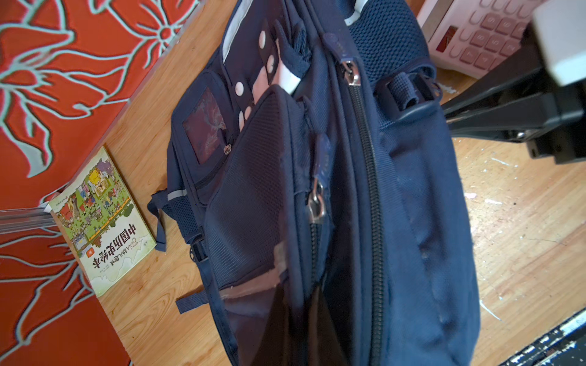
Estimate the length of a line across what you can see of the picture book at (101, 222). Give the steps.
True size ~ 23.6 cm
Opposite edges: (76, 177), (128, 271)
Size in the image = sqrt((128 - 76)**2 + (271 - 177)**2) = 107 px
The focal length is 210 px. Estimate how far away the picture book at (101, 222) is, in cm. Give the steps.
Distance = focal length * true size / size in the image = 210 * 23.6 / 107 = 46.3 cm
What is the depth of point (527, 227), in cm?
26.6
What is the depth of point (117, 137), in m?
0.44
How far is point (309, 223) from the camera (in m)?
0.10
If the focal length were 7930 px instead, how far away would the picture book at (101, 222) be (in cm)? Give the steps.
Distance = focal length * true size / size in the image = 7930 * 23.6 / 107 = 1749.0 cm
